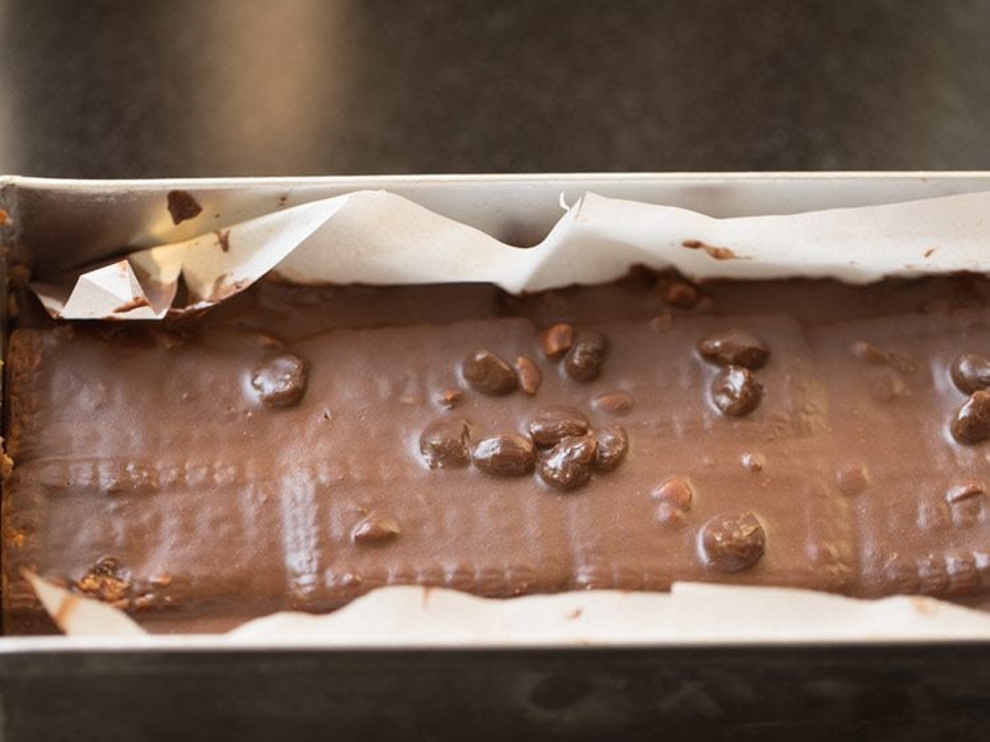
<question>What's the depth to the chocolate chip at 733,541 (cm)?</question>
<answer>Around 43 cm</answer>
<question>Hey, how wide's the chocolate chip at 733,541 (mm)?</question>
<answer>Around 15 mm</answer>
